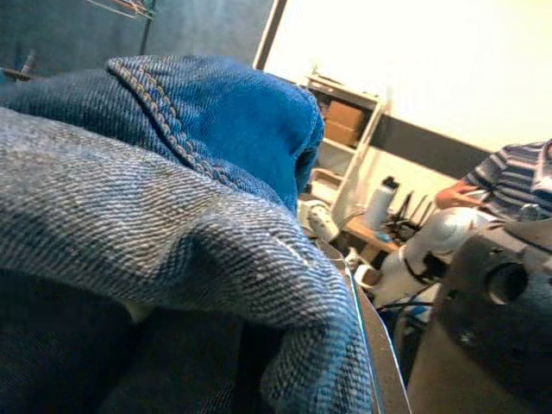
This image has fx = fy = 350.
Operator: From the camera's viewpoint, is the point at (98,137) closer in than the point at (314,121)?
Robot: Yep
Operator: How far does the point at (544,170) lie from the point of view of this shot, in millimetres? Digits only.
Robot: 1048
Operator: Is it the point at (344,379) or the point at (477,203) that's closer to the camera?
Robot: point at (344,379)
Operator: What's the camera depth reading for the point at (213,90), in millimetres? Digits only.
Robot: 87
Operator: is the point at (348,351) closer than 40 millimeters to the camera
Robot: Nope
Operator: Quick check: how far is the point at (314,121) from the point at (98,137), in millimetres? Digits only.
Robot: 75
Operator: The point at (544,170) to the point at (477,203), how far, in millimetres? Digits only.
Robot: 208
